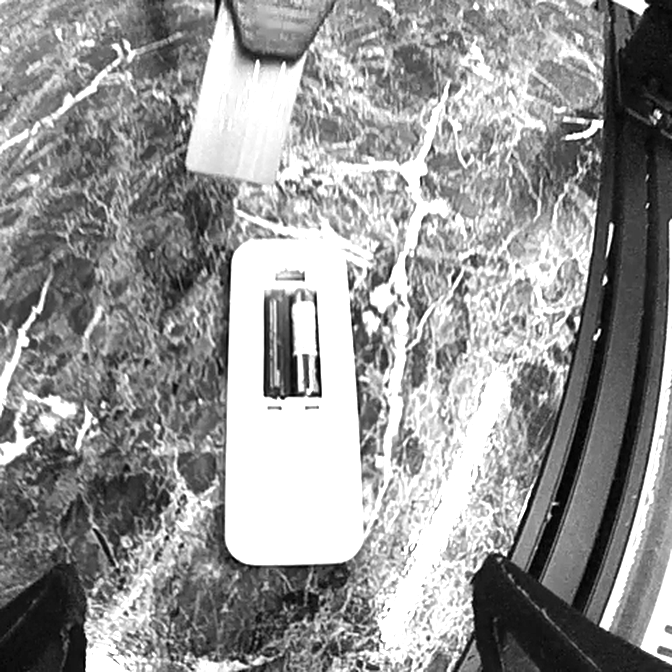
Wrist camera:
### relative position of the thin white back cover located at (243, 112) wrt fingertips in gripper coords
0.9 cm left, 9.3 cm up, 5.8 cm forward

